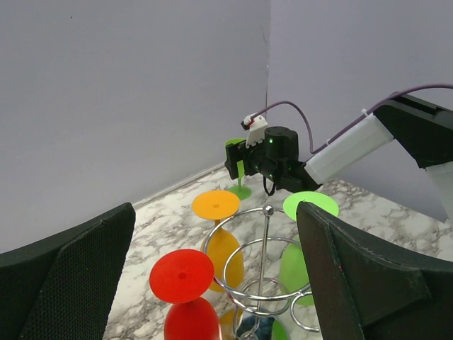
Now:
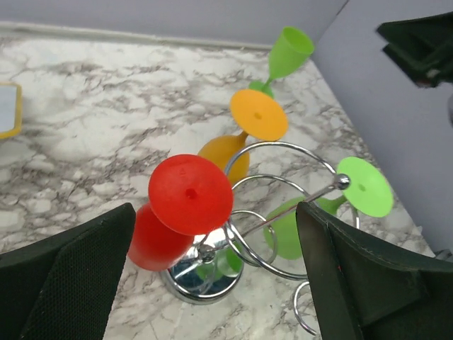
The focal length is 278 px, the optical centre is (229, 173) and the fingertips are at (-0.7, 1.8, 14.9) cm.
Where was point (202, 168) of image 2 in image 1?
[185, 256]
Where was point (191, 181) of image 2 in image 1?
[179, 267]
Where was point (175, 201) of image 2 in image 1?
[171, 285]
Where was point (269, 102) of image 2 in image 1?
[222, 193]
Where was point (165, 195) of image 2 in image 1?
[163, 284]
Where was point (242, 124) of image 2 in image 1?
[205, 216]
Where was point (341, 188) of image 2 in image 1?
[270, 214]
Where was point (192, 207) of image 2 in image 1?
[184, 283]
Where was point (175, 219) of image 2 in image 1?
[175, 296]
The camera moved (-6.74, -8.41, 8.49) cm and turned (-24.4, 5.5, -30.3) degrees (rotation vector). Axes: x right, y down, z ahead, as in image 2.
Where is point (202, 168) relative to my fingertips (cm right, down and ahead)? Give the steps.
Match in image 1: (185, 256)
Lens distortion: small
Corrected for the turn = (185, 256) rotated by (24.4, -5.5, 30.3) degrees = (153, 100)
Disparity in y = 100 - 168 = -68 px
Pixels from centre = 100 - 173 = -73 px
Depth = (focal length * move down - pixels from centre * move ahead) / disparity = (278 * (-8.41) - (-73) * 8.49) / (-68) = (-2337.98 - (-619.77)) / (-68) = -1718.21 / (-68) = 25.3 cm
Right of the camera = (x - centre x) * depth / focal length = (202 - 229) * 25.3 / 278 = -2.5 cm
Down from the camera = (y - centre y) * depth / focal length = (168 - 173) * 25.3 / 278 = -0.5 cm
From the fingertips = (right, down, depth) - fingertips = (-2.5, -0.5, 25.3) - (-0.7, 1.8, 14.9) = (-1.8, -2.3, 10.4) cm
Between the fingers? no
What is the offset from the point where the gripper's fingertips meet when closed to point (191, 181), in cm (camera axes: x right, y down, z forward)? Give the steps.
Match in image 1: (179, 267)
Lens distortion: small
Corrected for the turn = (179, 267) rotated by (24.4, -5.5, 30.3) degrees = (143, 106)
Disparity in y = 106 - 181 = -75 px
Pixels from centre = 106 - 173 = -67 px
Depth = (focal length * move down - pixels from centre * move ahead) / disparity = (278 * (-8.41) - (-67) * 8.49) / (-75) = (-2337.98 - (-568.83)) / (-75) = -1769.15 / (-75) = 23.6 cm
Right of the camera = (x - centre x) * depth / focal length = (191 - 229) * 23.6 / 278 = -3.2 cm
Down from the camera = (y - centre y) * depth / focal length = (181 - 173) * 23.6 / 278 = 0.7 cm
From the fingertips = (right, down, depth) - fingertips = (-3.2, 0.7, 23.6) - (-0.7, 1.8, 14.9) = (-2.5, -1.1, 8.7) cm
Between the fingers? no
